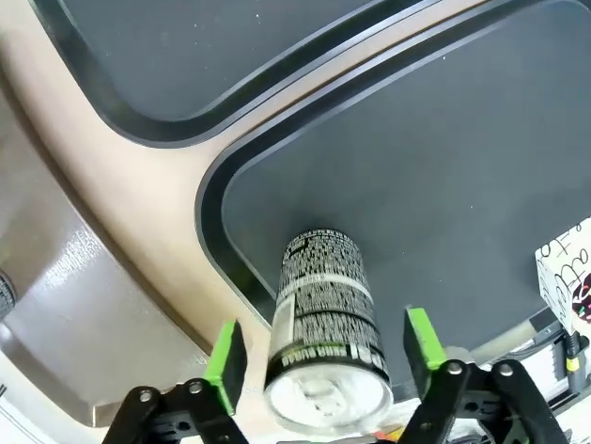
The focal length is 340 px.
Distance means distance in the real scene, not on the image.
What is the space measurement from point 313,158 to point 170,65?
0.100 meters

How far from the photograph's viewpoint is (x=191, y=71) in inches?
6.83

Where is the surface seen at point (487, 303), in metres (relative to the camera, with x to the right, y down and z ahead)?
(0.153, 0.065, 0.237)

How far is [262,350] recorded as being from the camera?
0.865 feet

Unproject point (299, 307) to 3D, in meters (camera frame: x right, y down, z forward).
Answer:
(0.002, 0.037, 0.145)

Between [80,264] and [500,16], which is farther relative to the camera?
[80,264]

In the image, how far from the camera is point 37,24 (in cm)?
15.5

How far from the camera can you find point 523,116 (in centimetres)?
17.3

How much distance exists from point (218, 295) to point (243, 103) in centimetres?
13.8

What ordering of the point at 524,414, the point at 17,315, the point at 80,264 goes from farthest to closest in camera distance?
the point at 17,315
the point at 80,264
the point at 524,414

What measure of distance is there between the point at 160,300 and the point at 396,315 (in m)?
0.181

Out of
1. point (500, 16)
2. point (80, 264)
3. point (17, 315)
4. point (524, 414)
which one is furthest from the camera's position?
point (17, 315)

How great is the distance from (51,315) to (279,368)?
0.280m

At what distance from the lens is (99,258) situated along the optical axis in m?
0.231

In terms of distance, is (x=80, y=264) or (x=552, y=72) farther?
(x=80, y=264)

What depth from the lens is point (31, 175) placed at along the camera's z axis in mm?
202

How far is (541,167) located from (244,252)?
0.211 metres

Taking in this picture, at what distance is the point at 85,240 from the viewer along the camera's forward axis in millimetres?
224

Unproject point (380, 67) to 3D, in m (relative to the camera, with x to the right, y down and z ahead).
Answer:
(0.046, -0.084, 0.169)

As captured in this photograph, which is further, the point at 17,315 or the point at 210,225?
the point at 17,315

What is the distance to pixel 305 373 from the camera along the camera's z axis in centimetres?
11.2

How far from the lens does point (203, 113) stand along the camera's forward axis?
184mm

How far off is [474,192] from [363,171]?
0.076 metres
